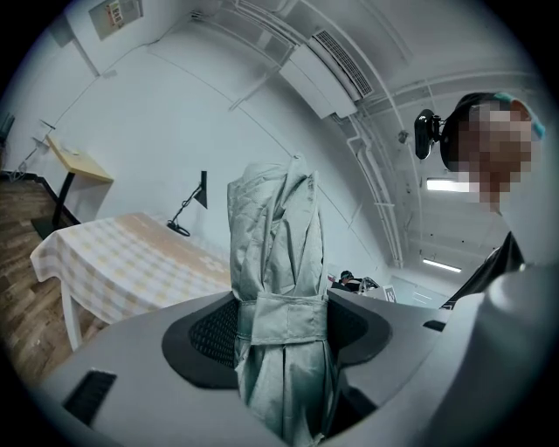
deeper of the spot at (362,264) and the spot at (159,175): the spot at (362,264)
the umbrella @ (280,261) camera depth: 0.3 feet
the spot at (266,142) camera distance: 4.7 feet
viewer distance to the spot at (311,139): 5.6 feet
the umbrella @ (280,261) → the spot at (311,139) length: 7.0 feet
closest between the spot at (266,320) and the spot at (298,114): the spot at (266,320)
